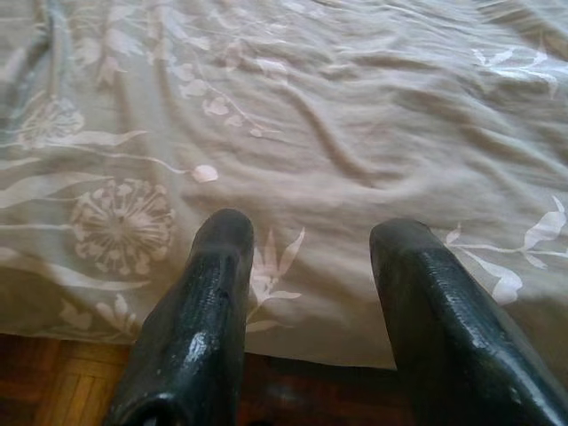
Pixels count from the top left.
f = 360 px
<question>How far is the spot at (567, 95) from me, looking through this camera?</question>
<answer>About 0.365 m from the camera.</answer>
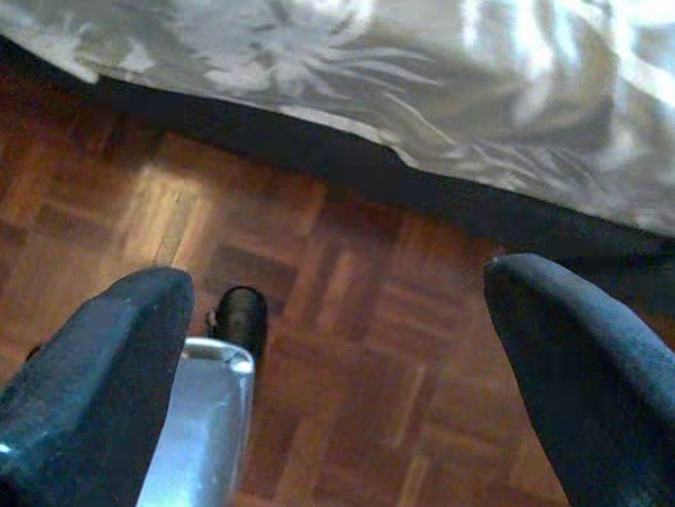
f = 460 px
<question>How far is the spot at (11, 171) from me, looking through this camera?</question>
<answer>About 0.636 m from the camera.</answer>
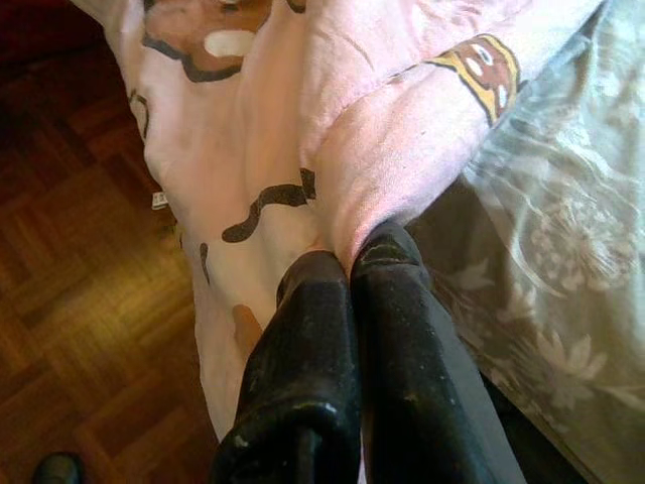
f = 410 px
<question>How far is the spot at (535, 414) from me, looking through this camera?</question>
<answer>About 0.451 m from the camera.</answer>
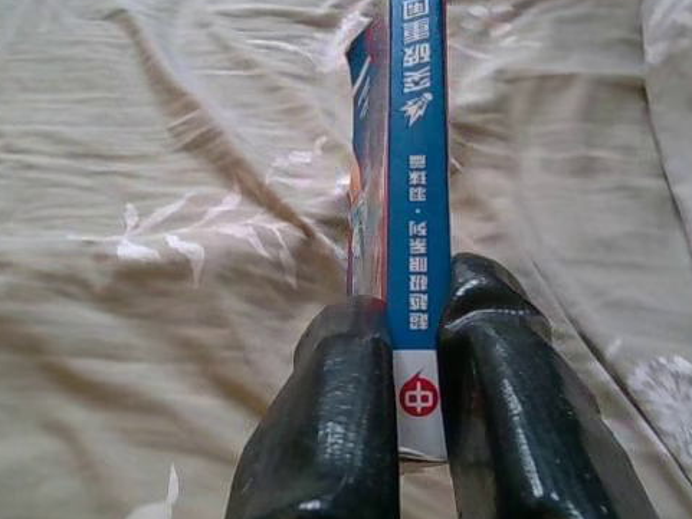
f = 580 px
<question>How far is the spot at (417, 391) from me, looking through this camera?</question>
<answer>About 0.082 m from the camera.</answer>
